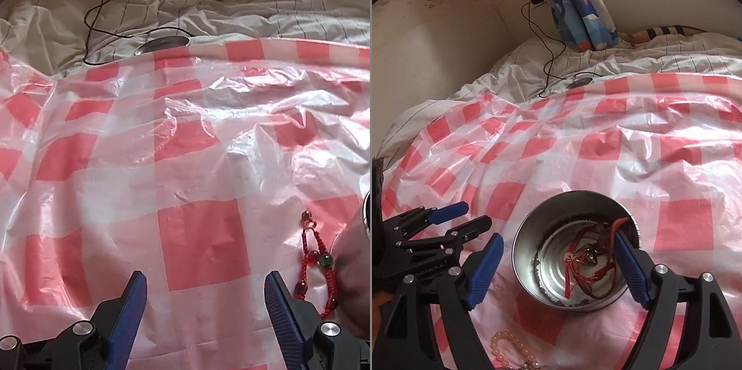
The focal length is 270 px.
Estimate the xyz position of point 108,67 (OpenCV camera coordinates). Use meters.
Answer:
(-0.128, -0.195, 0.398)

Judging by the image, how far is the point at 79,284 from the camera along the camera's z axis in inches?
6.34

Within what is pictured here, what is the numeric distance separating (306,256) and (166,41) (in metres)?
0.443

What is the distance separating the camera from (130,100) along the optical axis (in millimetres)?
314

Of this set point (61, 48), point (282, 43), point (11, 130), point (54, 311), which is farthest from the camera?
point (61, 48)

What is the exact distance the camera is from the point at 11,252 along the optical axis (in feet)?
0.556

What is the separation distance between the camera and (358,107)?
27.9 centimetres

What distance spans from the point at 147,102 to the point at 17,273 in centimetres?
22.2

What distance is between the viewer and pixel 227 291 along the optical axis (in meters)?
0.149

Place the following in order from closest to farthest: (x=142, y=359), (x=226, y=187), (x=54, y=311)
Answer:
(x=142, y=359), (x=54, y=311), (x=226, y=187)

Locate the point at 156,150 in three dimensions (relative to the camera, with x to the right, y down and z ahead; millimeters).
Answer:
(-25, -29, 225)

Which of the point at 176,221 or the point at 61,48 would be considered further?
the point at 61,48

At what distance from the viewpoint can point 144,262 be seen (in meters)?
0.154

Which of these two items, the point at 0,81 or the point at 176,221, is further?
the point at 0,81

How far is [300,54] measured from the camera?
359 mm

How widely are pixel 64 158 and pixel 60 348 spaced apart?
198mm

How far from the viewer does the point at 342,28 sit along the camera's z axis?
1.515 ft

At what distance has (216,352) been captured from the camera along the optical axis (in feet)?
0.430

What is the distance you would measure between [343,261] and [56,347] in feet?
0.498

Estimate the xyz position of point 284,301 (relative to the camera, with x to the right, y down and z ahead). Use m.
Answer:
(0.038, 0.044, 0.089)

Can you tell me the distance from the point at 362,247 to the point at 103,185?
7.14 inches

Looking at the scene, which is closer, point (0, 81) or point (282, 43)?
point (0, 81)

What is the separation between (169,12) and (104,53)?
8.81 inches
